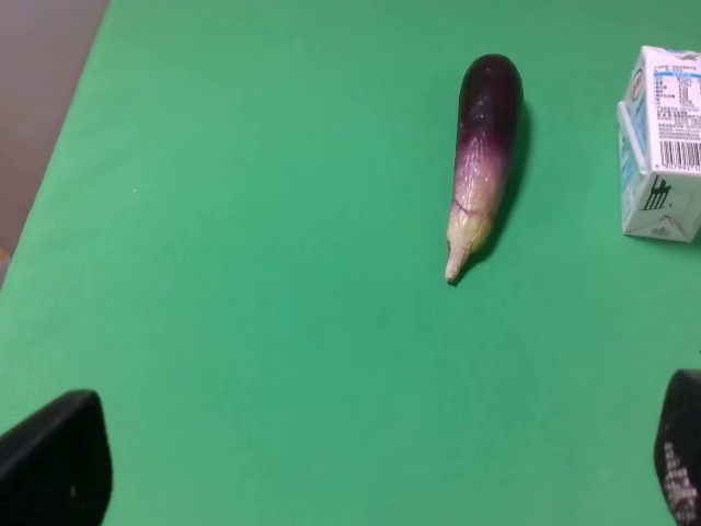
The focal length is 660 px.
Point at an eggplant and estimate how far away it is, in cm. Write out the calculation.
Pixel: (484, 153)
Endpoints: (455, 167), (507, 172)
Size in pixels = sqrt((507 - 455)^2 + (172 - 167)^2) = 52 px
Actual size ≈ 3.2 cm
Depth = focal length * actual size / size in pixels = 660 * 3.2 / 52 = 40.6 cm
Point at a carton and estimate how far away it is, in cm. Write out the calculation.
Pixel: (661, 143)
Endpoints: (659, 48), (659, 239)
Size in pixels = 239 - 48 = 191 px
Actual size ≈ 11.6 cm
Depth = focal length * actual size / size in pixels = 660 * 11.6 / 191 = 40.1 cm
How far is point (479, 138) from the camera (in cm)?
41.6
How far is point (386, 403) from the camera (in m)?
0.361
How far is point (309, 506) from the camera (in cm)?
33.4
